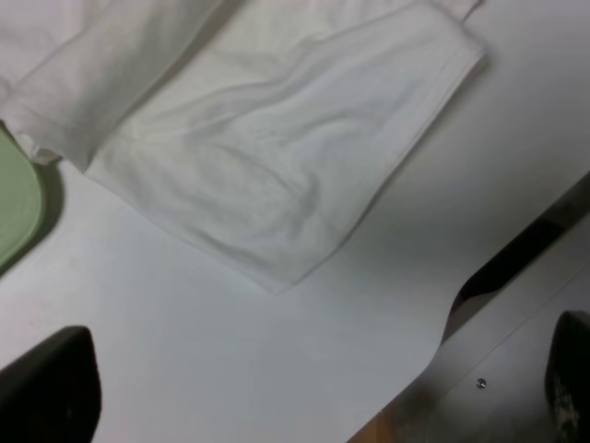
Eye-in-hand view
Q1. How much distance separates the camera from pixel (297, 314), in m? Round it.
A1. I'd estimate 0.34 metres.

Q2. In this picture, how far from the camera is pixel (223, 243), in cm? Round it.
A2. I'd estimate 32 centimetres.

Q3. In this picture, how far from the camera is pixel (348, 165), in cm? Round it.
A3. 32 centimetres, roughly.

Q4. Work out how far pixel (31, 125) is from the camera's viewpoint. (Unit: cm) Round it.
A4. I'd say 27 centimetres.

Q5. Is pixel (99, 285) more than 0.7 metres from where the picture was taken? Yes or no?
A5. no

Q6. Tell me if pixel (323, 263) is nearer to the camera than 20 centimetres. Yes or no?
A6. no

